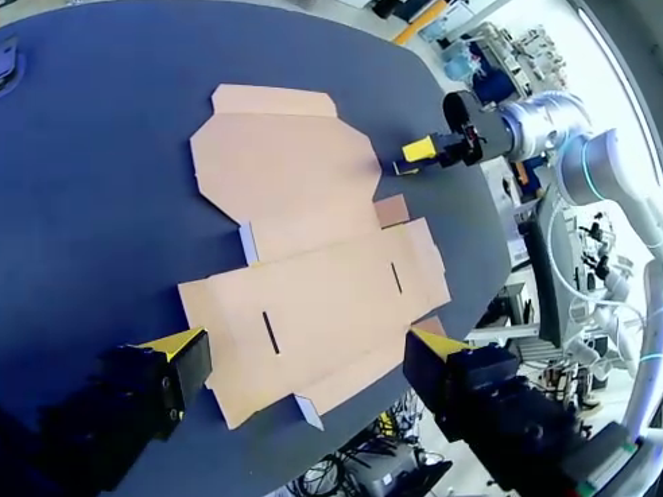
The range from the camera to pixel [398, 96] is 20.2 in.
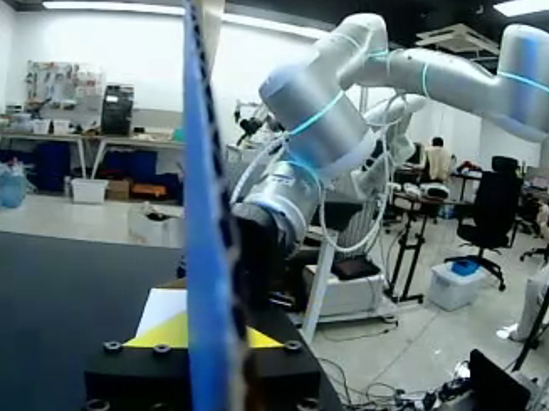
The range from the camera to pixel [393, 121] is 56.9 in.
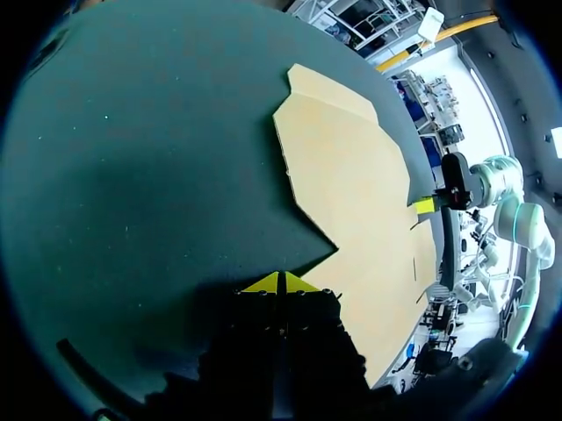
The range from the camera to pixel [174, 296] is 2.8 in.
